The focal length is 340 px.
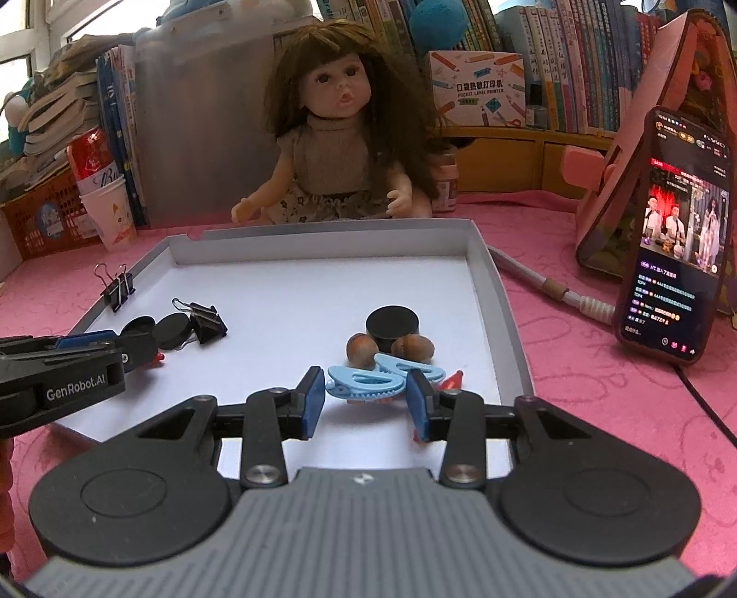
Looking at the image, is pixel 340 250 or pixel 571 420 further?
pixel 340 250

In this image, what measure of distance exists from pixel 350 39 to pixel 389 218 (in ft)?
0.57

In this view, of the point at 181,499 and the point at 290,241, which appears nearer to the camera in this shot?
the point at 181,499

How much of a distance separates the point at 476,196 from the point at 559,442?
37.9 centimetres

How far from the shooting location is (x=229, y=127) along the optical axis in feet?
1.29

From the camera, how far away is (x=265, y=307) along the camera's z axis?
253 millimetres

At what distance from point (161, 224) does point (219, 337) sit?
0.31 metres

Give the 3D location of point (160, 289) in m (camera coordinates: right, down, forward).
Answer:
(-0.198, -0.004, 0.289)

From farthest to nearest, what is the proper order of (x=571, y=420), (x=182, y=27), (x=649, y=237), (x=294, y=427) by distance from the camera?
1. (x=182, y=27)
2. (x=649, y=237)
3. (x=294, y=427)
4. (x=571, y=420)

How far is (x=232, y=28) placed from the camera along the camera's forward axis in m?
0.32

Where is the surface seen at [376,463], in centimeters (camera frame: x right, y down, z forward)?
(0.5, 8.0, 14.8)

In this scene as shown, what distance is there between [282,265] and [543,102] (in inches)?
14.46

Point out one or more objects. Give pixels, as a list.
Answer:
- bright window [27, 27]

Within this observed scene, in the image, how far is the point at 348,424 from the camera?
0.17m

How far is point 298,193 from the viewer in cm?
36.9

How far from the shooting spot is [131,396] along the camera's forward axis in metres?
0.18

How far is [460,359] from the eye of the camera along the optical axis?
0.641ft

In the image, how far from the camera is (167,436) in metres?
0.07
